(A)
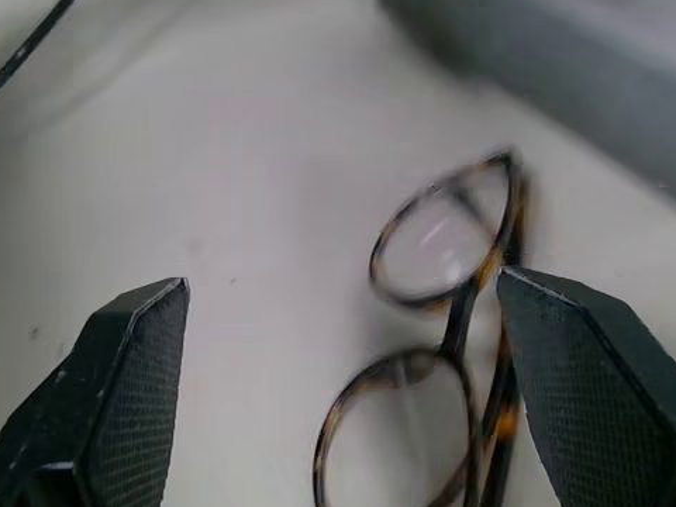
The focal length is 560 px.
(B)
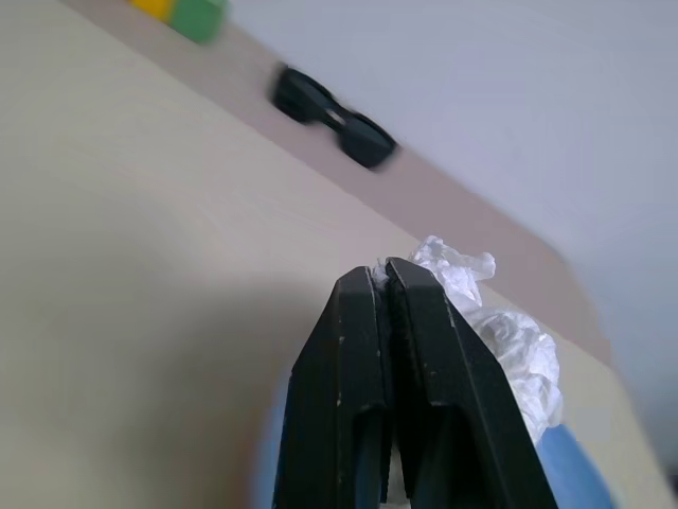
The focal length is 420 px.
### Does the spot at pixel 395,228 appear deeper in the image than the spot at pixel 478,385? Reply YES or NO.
YES

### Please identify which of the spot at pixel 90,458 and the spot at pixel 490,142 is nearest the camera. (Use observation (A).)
the spot at pixel 90,458

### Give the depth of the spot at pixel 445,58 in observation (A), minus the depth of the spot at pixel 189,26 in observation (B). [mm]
-169 millimetres

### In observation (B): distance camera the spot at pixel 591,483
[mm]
219 millimetres

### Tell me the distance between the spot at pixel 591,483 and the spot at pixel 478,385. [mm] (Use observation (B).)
222 millimetres

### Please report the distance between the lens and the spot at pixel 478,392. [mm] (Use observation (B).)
59 millimetres

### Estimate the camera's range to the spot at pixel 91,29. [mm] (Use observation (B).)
315 millimetres

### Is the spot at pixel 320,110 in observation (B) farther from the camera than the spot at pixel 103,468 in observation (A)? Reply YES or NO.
YES

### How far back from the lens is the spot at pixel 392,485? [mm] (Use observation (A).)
132 millimetres

